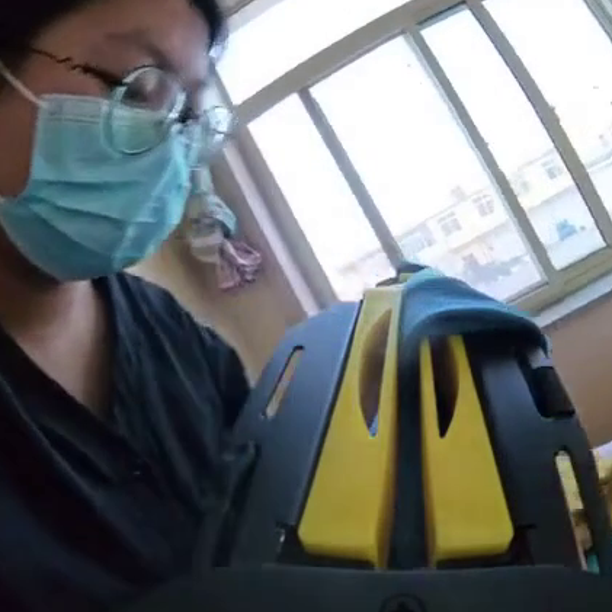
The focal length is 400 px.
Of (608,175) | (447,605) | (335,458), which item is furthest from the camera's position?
(608,175)

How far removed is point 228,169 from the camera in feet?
4.631

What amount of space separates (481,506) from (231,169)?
147.8cm

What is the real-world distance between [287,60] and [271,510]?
5.606 ft

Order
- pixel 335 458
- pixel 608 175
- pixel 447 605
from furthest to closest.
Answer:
pixel 608 175, pixel 335 458, pixel 447 605

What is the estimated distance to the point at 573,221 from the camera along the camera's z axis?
1.144m

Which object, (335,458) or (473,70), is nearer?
(335,458)

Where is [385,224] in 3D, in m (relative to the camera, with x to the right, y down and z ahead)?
(0.275, -0.286, 1.378)

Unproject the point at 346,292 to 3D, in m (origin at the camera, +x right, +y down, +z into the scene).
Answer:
(0.146, -0.047, 1.467)

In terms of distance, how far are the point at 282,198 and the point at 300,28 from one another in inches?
28.24

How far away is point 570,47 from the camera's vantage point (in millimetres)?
1046

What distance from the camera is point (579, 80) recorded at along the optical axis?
3.469 ft

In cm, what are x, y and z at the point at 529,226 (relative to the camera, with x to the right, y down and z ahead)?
(74.4, -27.2, 119.5)

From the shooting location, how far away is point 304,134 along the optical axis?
1.442 metres

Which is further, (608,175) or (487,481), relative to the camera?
(608,175)

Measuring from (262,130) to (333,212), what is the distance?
17.57 inches

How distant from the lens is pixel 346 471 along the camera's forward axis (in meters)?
0.069

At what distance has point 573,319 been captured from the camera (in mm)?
1011

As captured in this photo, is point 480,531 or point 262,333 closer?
point 480,531

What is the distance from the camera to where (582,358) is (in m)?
1.011

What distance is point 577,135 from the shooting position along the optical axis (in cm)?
109.5

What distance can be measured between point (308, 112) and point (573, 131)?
966 millimetres

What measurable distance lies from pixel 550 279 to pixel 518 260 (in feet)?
0.427
